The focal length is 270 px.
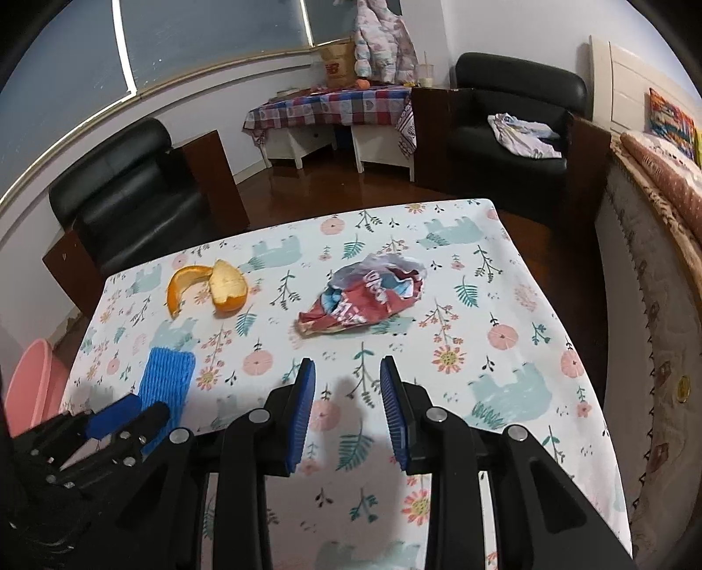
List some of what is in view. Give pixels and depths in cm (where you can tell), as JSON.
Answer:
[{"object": "wrapper", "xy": [364, 296], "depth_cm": 17.1}, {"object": "net", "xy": [169, 381]}, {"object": "peels", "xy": [230, 286], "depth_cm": 22.1}, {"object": "bed", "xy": [658, 245]}]

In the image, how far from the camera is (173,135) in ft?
3.994

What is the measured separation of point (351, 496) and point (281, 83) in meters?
2.454

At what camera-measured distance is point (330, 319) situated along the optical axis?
0.570 ft

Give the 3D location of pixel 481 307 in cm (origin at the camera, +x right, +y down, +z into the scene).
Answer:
(9.6, 0.7, 18.1)

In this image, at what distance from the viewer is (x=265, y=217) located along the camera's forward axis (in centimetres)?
134.1

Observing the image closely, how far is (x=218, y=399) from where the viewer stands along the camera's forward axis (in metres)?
0.164

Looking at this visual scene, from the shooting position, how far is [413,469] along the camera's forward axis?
66 mm

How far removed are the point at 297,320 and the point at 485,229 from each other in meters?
0.193

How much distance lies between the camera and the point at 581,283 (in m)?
0.737

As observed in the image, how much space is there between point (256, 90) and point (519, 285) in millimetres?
2213

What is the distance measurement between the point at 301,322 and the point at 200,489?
0.445 feet

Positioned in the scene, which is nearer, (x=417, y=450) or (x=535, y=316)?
(x=417, y=450)

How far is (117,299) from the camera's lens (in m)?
0.255

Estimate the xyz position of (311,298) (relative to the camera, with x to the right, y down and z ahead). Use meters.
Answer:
(-0.030, 0.000, 0.213)

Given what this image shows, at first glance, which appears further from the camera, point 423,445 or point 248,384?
point 248,384

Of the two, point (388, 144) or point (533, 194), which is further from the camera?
point (388, 144)

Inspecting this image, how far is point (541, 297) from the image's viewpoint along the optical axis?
0.169 metres
